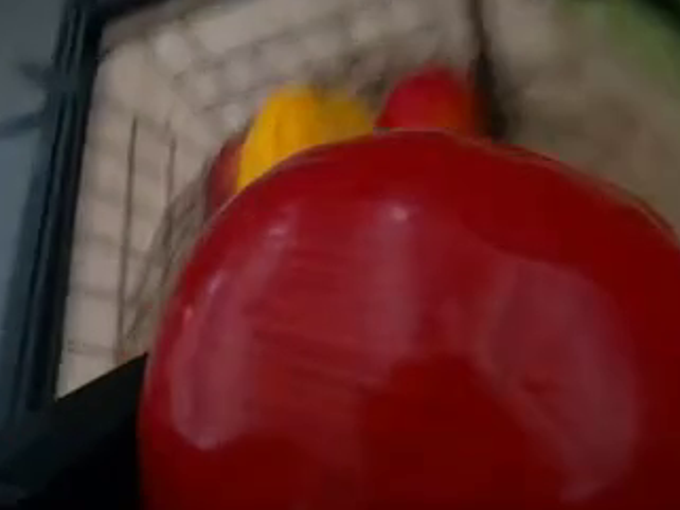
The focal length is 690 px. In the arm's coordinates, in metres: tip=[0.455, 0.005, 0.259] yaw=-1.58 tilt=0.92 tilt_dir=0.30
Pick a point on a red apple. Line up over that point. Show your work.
Red apple: at (452, 384)
Going straight down, the gripper lands at: (457, 363)
Offset right in the image ~ 0.012 m
Offset up in the image ~ -0.018 m
Image right, in the arm's axes = (cos(yaw), sin(yaw)) = (cos(-1.58), sin(-1.58)) = (-0.009, -1.000)
Image up, in the arm's axes = (-sin(yaw), cos(yaw)) = (1.000, -0.009)
Move = offset right * image right + offset up * image up = 0.012 * (-0.009, -1.000) + (-0.018) * (1.000, -0.009) = (-0.018, -0.012) m
Goal = tip + move = (0.455, 0.005) + (-0.018, -0.012) = (0.437, -0.007) m
Distance to move = sqrt((-0.018)**2 + (-0.012)**2) = 0.022 m
Already lined up (within 0.02 m)? 0.022 >= 0.02, so no
